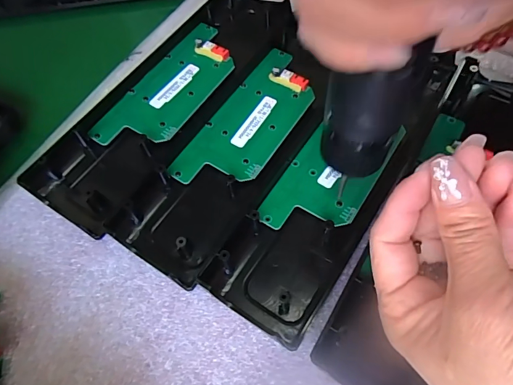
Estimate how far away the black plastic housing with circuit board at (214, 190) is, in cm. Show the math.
Endpoints: (288, 3), (139, 257)
Real size ≈ 21.5 cm
Size in the image = √((288 - 139)² + (257 - 3)²) = 294 px
Focal length ≈ 380 px
Distance = focal length × real size / size in the image = 380 × 21.5 / 294 = 27.8 cm
